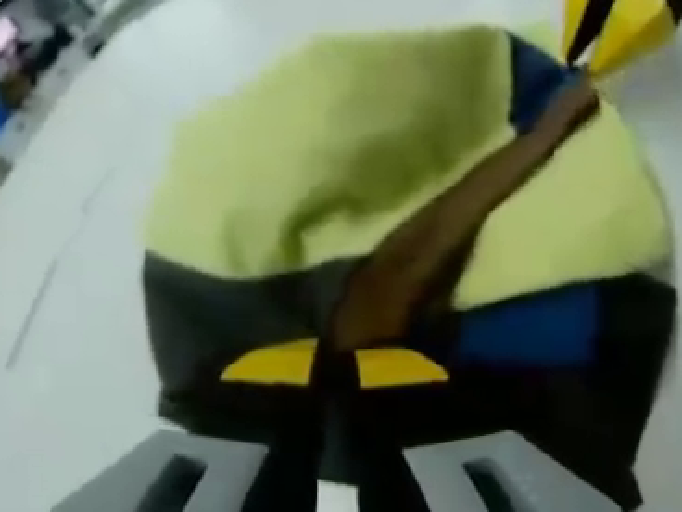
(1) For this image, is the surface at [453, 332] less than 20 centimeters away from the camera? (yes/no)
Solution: Yes.
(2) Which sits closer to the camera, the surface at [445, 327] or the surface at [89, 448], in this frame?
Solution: surface at [445, 327]
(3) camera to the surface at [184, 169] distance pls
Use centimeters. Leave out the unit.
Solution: 15.3
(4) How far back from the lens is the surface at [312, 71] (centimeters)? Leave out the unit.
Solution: 12.1
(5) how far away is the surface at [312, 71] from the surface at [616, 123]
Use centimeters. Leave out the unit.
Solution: 11.7
